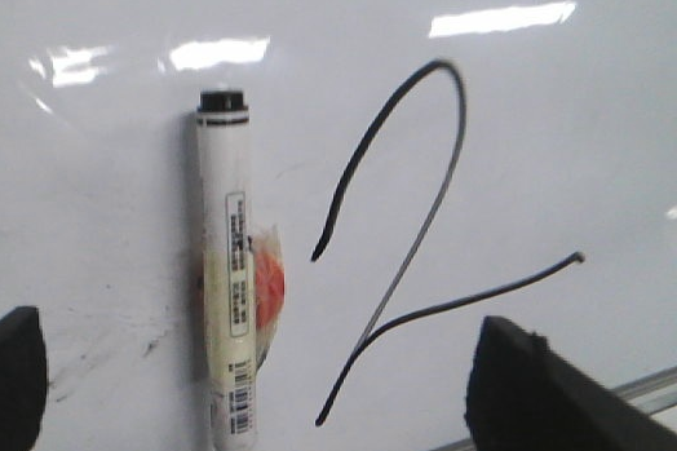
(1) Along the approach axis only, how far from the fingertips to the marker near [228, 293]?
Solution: 2.6 in
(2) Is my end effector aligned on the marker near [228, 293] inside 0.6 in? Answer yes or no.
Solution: no
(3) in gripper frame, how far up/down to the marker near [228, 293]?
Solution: down by 1.1 in
